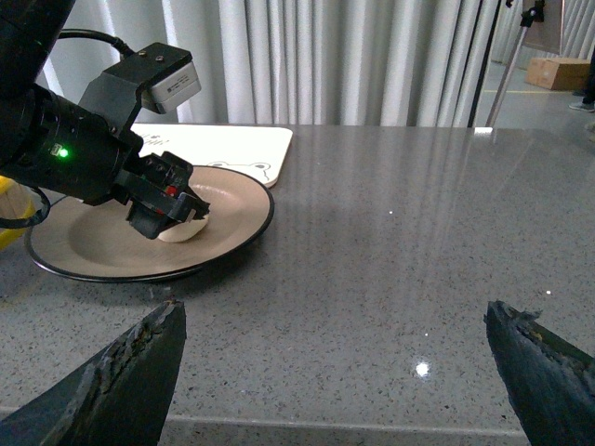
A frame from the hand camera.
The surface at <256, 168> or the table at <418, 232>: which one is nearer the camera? The table at <418, 232>.
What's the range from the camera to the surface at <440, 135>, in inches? 28.9in.
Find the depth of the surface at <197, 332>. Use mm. 285mm.
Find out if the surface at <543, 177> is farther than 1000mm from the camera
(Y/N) N.
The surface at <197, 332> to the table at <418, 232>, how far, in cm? 26.0cm.
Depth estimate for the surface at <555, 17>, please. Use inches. 36.9in.
